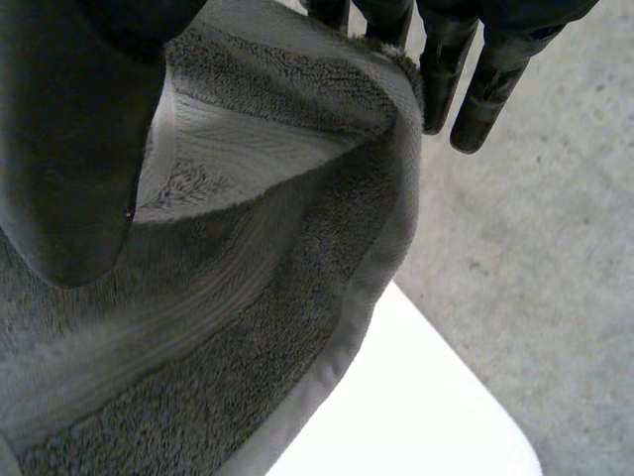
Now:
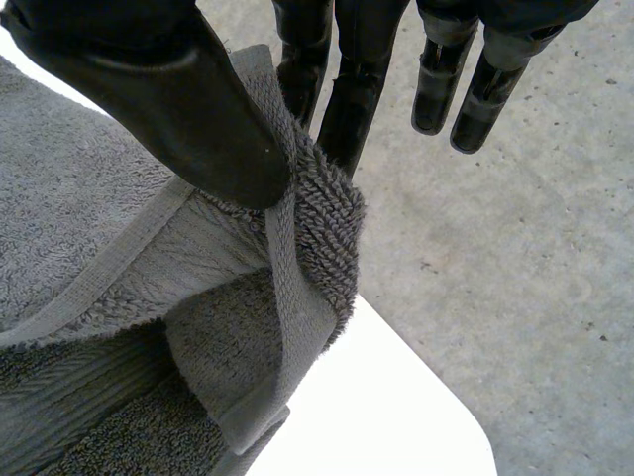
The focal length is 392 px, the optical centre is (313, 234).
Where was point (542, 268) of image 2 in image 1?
[607, 275]
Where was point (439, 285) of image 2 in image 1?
[489, 287]
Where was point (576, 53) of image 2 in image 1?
out of view
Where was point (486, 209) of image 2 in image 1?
[546, 209]
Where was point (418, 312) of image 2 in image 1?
[464, 315]
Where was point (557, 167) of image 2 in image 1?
[631, 164]
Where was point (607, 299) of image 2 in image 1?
out of view
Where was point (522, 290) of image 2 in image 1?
[582, 297]
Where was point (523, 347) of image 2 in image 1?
[580, 359]
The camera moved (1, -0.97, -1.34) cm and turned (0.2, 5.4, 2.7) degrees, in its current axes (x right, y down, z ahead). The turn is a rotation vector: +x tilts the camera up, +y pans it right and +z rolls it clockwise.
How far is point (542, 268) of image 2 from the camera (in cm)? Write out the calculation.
In image 1: (607, 275)
Lens distortion: small
Corrected for the turn = (607, 275) rotated by (-0.2, -5.4, -2.7) degrees = (555, 262)
Shift in x = 555 - 542 = 13 px
Pixels from centre = 555 - 313 = 242 px
Depth = (focal length * move right - pixels from centre * move ahead) / shift = (392 * 1 - 242 * (-1.34)) / 13 = (392 - (-324.28)) / 13 = 716.28 / 13 = 55.1 cm
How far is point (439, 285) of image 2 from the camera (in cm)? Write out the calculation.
In image 1: (489, 287)
Lens distortion: small
Corrected for the turn = (489, 287) rotated by (-0.2, -5.4, -2.7) degrees = (449, 279)
Shift in x = 449 - 439 = 10 px
Pixels from centre = 449 - 313 = 136 px
Depth = (focal length * move right - pixels from centre * move ahead) / shift = (392 * 1 - 136 * (-1.34)) / 10 = (392 - (-182.24)) / 10 = 574.24 / 10 = 57.4 cm
